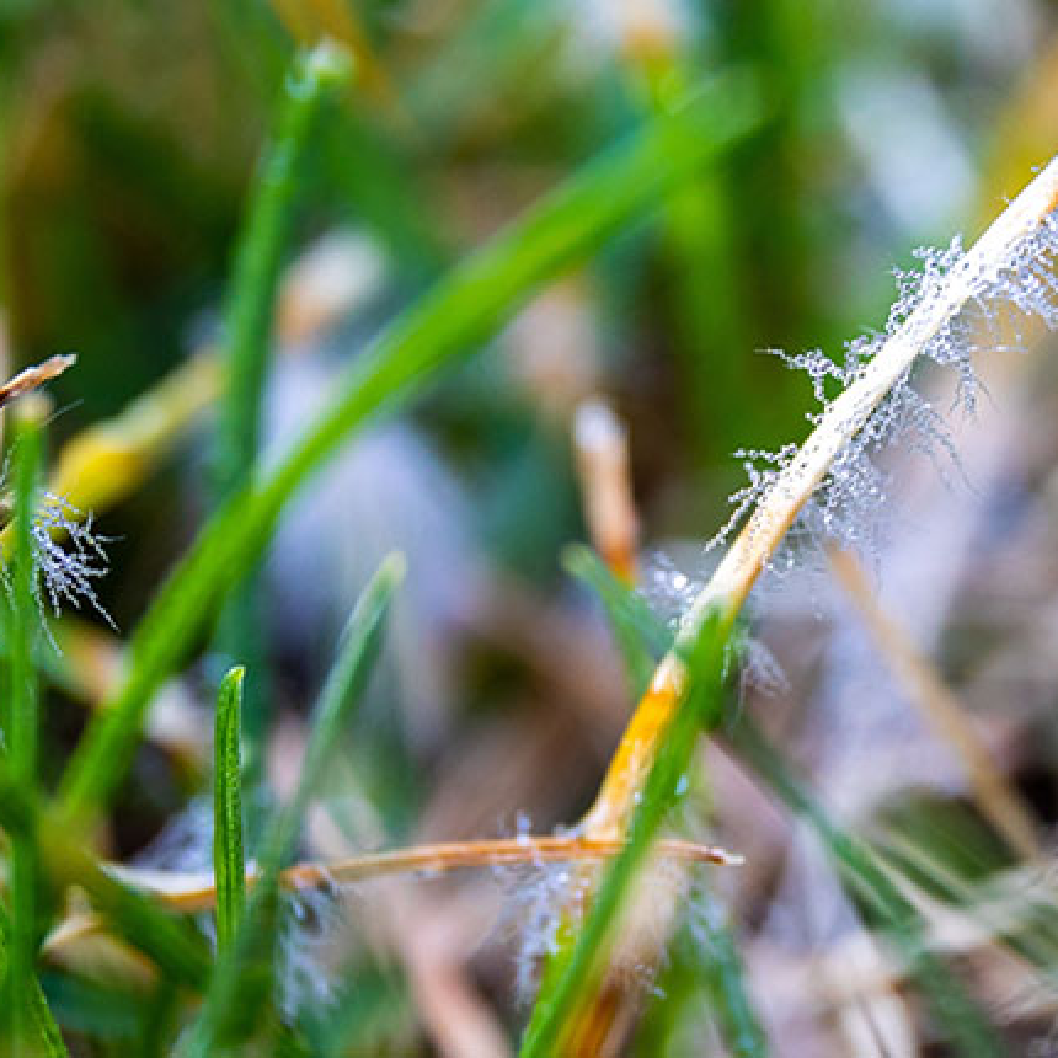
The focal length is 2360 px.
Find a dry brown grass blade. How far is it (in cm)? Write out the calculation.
Location: (424, 862)
Endpoints: (116, 872), (736, 855)
Size in pixels = sqrt((736 - 116)**2 + (872 - 855)**2) = 620 px
Actual size ~ 2.1 cm
Depth = focal length * actual size / size in pixels = 2360 * 2.1 / 620 = 8.0 cm
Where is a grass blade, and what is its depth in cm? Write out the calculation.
Location: (382, 387)
Endpoints: (57, 820), (714, 87)
Size in pixels = sqrt((714 - 57)**2 + (820 - 87)**2) = 984 px
Actual size ~ 4.1 cm
Depth = focal length * actual size / size in pixels = 2360 * 4.1 / 984 = 9.8 cm
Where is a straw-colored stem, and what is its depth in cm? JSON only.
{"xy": [857, 412], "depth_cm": 6.9}
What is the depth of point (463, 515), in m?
0.128
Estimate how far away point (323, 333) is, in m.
0.128
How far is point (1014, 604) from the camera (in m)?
0.124
